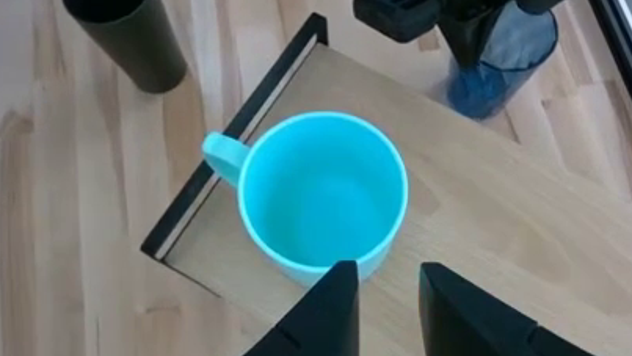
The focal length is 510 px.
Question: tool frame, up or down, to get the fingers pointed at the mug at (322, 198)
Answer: Go down.

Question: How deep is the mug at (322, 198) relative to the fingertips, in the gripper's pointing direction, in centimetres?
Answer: That'd be 21.9 cm.

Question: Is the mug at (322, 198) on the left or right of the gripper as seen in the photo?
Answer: I'd say left.

